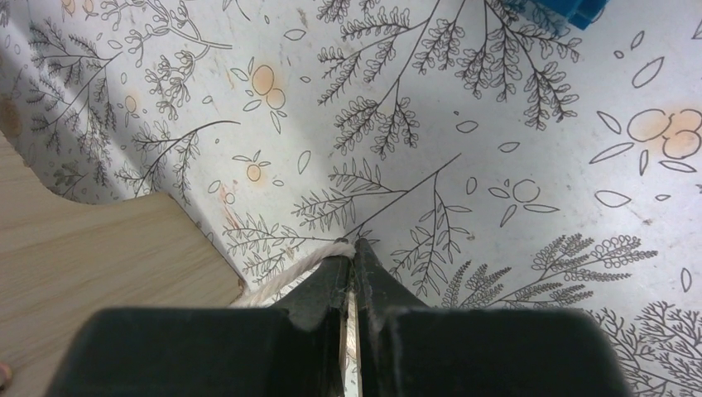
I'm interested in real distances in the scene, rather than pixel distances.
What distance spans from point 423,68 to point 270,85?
6.7cm

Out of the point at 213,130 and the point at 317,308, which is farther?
the point at 213,130

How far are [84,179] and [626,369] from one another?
303mm

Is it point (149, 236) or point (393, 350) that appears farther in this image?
point (149, 236)

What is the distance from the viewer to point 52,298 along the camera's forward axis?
13.4cm

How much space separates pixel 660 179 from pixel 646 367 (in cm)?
6.3

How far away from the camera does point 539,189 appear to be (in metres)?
0.117

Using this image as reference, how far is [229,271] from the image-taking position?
191mm

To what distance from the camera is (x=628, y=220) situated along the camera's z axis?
0.108 m

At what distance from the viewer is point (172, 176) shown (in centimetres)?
19.5

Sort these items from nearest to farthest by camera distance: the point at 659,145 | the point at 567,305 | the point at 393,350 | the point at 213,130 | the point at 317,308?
the point at 393,350
the point at 317,308
the point at 659,145
the point at 567,305
the point at 213,130

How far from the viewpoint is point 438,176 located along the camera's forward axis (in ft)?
0.429

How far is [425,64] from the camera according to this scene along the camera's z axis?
123 mm

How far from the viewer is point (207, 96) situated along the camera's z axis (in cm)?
16.9

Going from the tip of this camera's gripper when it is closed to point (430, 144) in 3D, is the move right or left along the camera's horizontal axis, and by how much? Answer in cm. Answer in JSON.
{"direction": "right", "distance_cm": 2.8}

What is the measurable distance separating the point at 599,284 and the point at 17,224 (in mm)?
219

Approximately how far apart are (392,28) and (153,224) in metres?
0.148

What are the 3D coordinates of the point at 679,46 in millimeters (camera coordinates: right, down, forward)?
(86, -41, 94)

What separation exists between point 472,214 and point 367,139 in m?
0.049

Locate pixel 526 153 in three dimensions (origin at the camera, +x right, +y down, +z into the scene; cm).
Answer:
(5.6, -1.6, 11.6)

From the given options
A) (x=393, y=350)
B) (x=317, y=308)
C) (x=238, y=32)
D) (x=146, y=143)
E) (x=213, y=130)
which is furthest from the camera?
(x=146, y=143)

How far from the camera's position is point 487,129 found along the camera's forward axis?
11.9 centimetres

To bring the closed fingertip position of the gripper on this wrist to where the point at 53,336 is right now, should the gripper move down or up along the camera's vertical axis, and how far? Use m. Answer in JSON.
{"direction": "down", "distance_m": 0.030}

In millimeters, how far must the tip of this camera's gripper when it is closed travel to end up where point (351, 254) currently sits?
28

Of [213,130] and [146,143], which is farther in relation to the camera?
[146,143]

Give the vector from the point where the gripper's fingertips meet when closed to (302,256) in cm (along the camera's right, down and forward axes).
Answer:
(-2.4, 0.7, 1.9)

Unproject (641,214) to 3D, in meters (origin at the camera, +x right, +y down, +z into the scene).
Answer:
(0.086, 0.004, 0.107)
